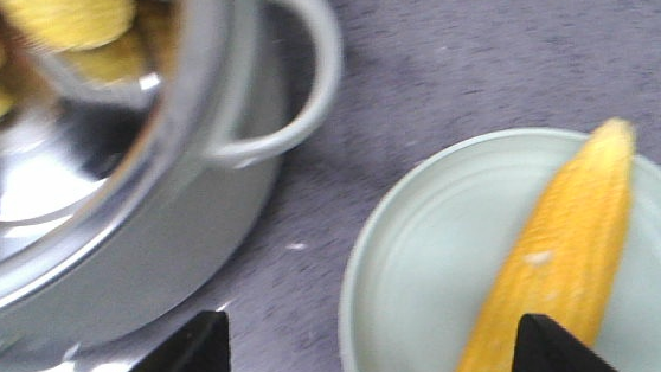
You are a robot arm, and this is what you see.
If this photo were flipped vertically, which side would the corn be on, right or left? right
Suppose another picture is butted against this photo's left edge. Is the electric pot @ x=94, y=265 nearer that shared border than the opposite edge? yes
